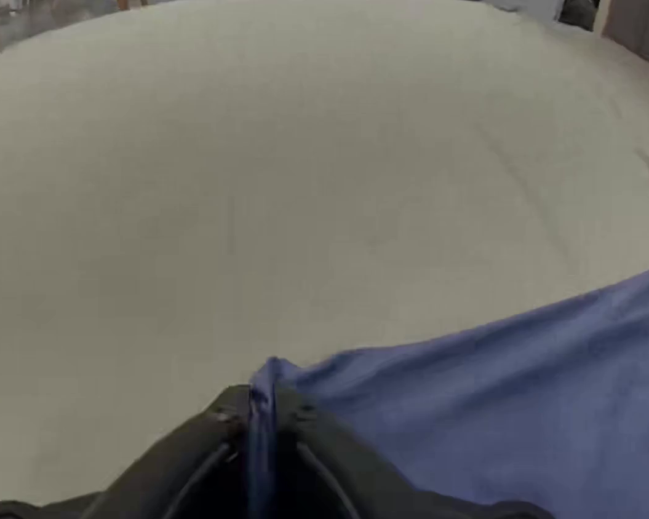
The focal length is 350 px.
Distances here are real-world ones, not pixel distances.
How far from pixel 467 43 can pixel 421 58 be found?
0.14m

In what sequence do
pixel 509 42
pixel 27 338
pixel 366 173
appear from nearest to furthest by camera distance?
pixel 27 338 < pixel 366 173 < pixel 509 42

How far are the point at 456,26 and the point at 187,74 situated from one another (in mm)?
453

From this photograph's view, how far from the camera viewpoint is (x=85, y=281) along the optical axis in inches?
6.44

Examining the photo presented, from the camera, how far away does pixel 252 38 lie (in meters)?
0.38

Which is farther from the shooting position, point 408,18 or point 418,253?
point 408,18

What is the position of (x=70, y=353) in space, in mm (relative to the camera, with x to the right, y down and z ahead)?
(-124, 50, 138)

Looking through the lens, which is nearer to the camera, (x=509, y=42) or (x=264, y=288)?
(x=264, y=288)

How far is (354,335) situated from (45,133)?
1.102ft

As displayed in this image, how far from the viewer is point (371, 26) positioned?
0.43 meters

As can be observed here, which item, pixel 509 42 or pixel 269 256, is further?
pixel 509 42

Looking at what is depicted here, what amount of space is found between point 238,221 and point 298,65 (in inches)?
8.89

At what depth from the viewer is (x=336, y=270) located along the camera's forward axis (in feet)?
0.60

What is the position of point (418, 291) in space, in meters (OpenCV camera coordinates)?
(0.049, 0.017, 0.179)

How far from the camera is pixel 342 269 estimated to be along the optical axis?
0.602ft

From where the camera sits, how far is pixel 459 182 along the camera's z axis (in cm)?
23.2

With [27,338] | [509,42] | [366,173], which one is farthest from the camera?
[509,42]

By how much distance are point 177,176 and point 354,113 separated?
0.501 feet

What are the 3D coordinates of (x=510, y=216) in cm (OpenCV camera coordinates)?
(12.7, -2.7, 21.7)

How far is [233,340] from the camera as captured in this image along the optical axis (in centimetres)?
15.5

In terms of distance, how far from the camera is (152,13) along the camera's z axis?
1.624 ft

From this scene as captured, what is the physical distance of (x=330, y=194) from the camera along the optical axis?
215mm

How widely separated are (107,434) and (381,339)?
0.13 metres
